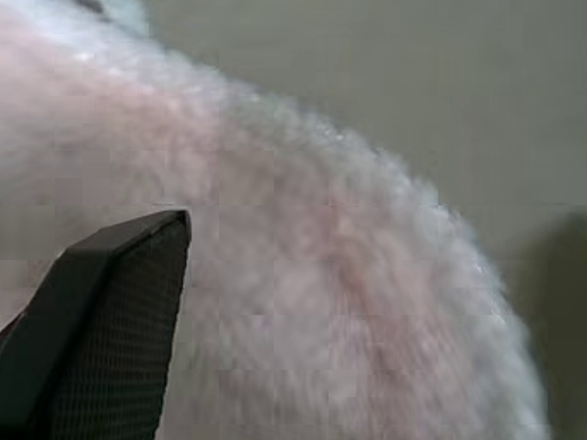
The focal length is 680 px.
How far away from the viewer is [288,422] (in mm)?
101

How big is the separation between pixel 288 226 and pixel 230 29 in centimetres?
3.5

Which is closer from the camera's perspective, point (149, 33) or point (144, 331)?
point (144, 331)

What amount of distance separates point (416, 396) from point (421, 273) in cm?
1.7

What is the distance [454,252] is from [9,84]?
8.0cm

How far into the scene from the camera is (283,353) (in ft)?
0.335

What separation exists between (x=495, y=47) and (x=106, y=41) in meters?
0.065

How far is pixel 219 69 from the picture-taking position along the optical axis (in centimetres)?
11.1

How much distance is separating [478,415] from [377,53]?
2.22 inches

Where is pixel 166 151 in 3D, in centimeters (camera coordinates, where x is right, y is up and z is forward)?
(-2.0, 1.1, 11.0)

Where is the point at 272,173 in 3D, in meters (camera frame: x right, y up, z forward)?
(-0.003, 0.007, 0.107)

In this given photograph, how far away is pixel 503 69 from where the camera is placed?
103mm

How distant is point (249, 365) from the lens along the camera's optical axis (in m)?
0.103

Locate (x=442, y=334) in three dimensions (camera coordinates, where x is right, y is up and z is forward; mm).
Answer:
(21, -16, 95)

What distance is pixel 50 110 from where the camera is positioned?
11.4cm

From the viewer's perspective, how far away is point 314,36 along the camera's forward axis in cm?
10.9

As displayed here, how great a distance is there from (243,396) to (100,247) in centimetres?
3.5

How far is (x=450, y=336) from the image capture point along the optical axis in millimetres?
95

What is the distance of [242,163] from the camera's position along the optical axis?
10.8 cm
